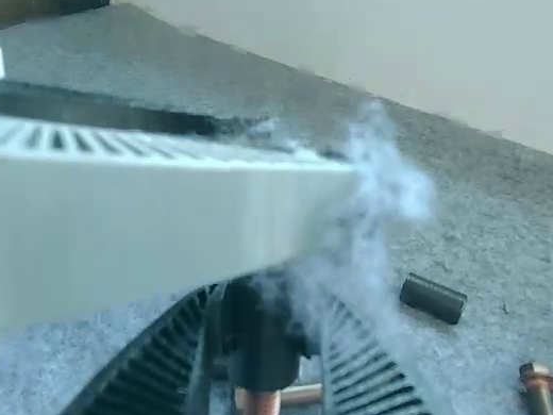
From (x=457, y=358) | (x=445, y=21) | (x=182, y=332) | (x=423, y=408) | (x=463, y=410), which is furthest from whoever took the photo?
(x=445, y=21)

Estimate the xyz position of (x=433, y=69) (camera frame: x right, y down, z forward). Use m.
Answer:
(0.153, -0.134, 0.460)

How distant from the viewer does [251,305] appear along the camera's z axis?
0.107 m

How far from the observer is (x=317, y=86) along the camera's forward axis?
20.47 inches

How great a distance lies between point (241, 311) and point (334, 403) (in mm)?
34

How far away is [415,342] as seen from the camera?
0.846 feet

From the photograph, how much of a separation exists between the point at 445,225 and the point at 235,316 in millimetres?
261

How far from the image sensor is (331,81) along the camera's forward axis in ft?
1.757

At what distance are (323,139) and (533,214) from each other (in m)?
0.180

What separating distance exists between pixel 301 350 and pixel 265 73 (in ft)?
1.535

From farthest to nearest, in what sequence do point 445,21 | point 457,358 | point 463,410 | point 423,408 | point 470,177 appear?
point 445,21 → point 470,177 → point 457,358 → point 463,410 → point 423,408

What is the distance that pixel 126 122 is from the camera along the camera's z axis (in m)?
0.102

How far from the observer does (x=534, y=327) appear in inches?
10.58

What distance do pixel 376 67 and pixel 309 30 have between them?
3.53 inches

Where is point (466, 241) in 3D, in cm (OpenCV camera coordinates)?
(13.0, 2.3, 32.6)

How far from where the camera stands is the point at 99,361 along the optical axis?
24.3cm

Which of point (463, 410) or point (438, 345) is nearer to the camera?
point (463, 410)

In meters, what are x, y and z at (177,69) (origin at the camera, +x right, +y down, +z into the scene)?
(-0.112, -0.155, 0.542)

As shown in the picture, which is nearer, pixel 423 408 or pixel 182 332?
pixel 423 408

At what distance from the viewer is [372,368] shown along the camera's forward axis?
9.1cm

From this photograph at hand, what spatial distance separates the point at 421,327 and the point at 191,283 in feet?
0.726

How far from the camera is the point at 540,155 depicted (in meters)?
0.422
